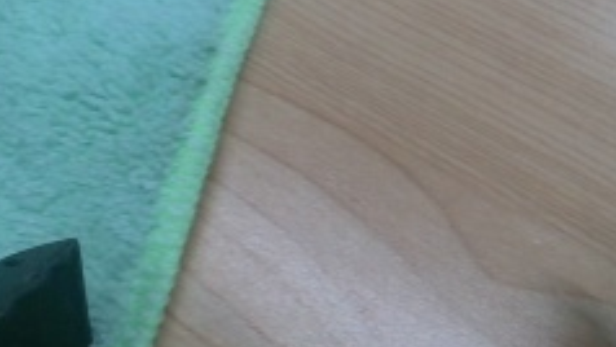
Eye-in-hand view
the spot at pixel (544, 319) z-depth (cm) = 10.0
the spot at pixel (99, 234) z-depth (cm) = 9.7
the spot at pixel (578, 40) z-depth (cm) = 13.2
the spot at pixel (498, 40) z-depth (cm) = 13.2
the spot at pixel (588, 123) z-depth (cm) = 12.1
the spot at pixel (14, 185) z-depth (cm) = 9.7
